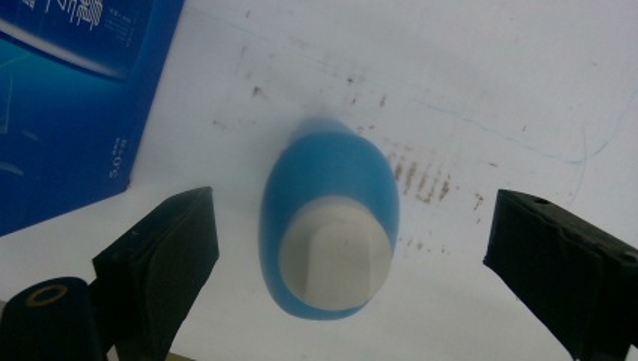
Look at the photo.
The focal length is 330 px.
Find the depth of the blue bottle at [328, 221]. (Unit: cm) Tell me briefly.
The camera is 9.0 centimetres from the blue bottle at [328, 221].
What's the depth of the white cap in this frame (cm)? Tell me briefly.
Around 8.9 centimetres.
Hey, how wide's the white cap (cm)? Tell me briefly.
The white cap: about 3.1 centimetres.
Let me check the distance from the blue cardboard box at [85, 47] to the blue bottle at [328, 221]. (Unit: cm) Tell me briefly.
Approximately 16.6 centimetres.
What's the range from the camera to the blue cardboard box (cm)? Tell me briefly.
The blue cardboard box sits about 16.7 centimetres away.
